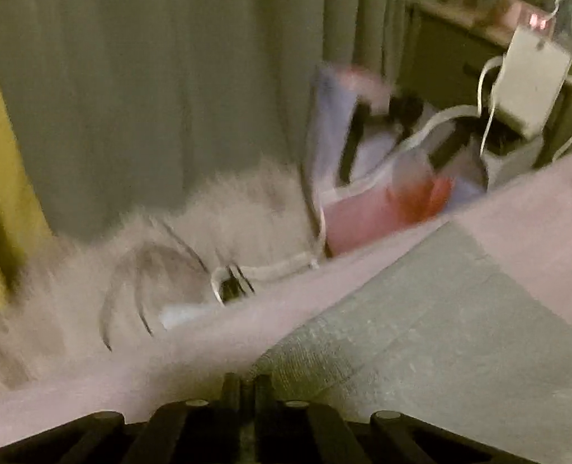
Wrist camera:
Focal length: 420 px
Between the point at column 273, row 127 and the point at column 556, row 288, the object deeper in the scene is the point at column 273, row 127.
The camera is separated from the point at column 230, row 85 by 30.8 inches.
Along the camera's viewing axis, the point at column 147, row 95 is 27.0 inches out.
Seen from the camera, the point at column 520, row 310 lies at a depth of 9.6 inches.
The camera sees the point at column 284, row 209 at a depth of 37.2 inches.
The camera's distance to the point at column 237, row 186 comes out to 38.6 inches.
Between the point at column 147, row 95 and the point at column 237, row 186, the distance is 13.8 inches.
